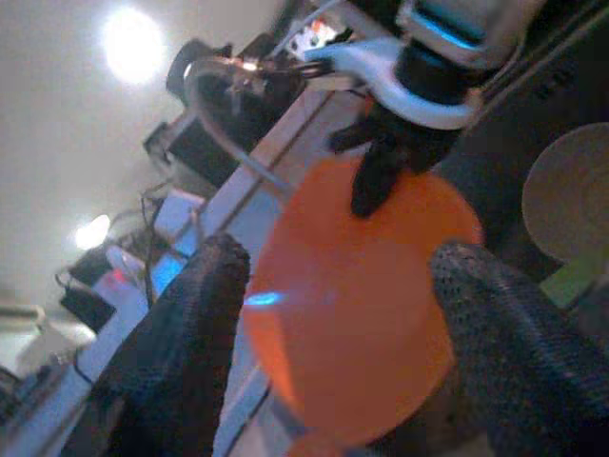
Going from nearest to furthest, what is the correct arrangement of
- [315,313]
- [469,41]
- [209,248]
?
[209,248] < [469,41] < [315,313]

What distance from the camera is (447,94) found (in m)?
0.217

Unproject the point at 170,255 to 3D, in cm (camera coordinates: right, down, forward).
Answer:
(-19.5, 3.7, 55.4)

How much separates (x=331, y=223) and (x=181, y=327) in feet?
0.956

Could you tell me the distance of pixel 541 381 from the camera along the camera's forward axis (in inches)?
2.45

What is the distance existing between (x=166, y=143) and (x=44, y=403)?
44.0 centimetres

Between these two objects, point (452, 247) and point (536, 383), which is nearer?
point (536, 383)

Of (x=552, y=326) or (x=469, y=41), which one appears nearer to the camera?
(x=552, y=326)

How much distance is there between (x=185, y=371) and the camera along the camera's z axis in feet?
0.209

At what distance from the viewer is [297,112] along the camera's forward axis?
64.2 centimetres

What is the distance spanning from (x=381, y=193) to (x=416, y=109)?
0.299 ft

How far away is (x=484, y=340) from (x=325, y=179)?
283 millimetres

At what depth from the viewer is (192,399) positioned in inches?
2.62

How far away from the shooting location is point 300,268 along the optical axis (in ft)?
1.207

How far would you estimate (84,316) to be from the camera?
1.907 ft

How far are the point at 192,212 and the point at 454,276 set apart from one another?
514 mm

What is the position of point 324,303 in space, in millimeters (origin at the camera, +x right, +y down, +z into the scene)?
(15, 66, 348)

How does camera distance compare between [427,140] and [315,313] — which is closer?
[427,140]

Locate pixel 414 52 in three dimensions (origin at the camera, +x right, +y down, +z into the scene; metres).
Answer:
(0.059, -0.098, 0.214)

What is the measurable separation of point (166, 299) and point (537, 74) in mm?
558

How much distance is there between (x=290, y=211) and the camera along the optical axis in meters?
0.371

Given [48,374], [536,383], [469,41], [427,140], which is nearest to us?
[536,383]

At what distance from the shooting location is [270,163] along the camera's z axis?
0.613 m
